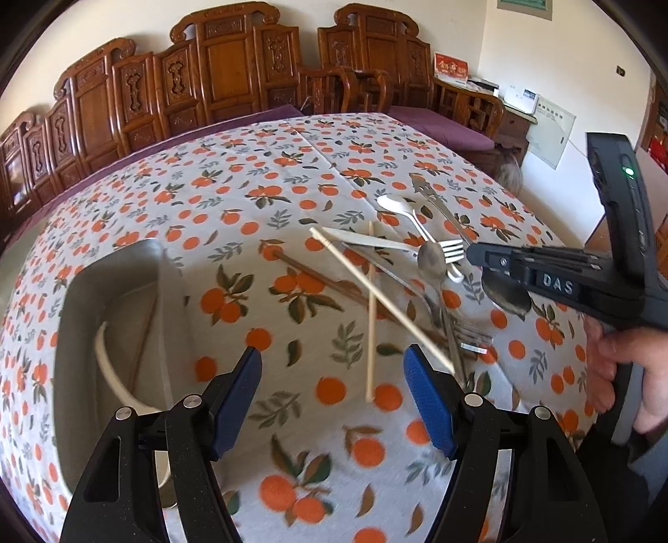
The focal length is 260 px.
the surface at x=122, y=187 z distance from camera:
361 millimetres
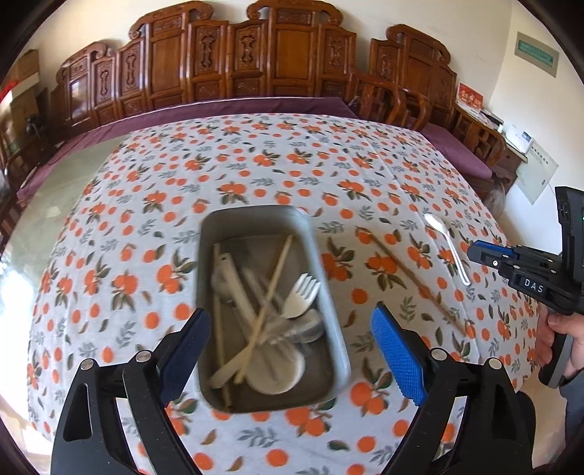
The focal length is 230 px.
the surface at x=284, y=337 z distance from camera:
205 millimetres
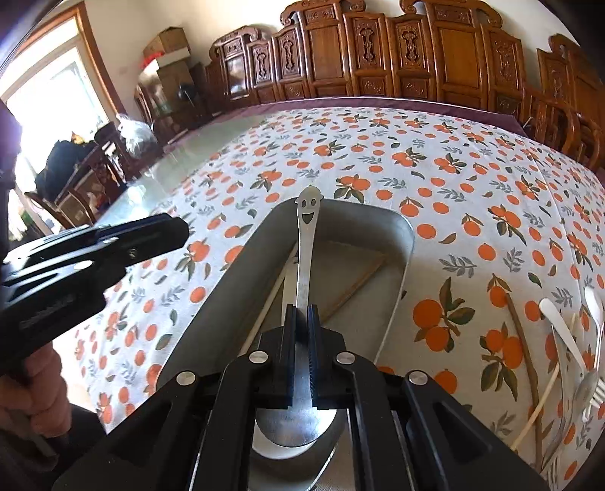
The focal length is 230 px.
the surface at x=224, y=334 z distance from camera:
175 millimetres
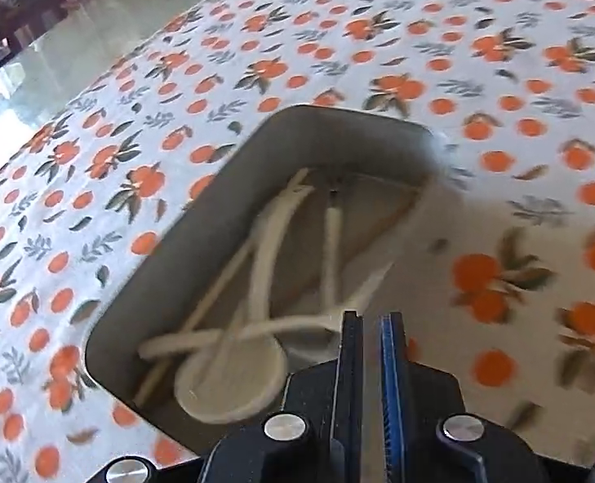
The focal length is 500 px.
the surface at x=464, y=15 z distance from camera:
454 millimetres
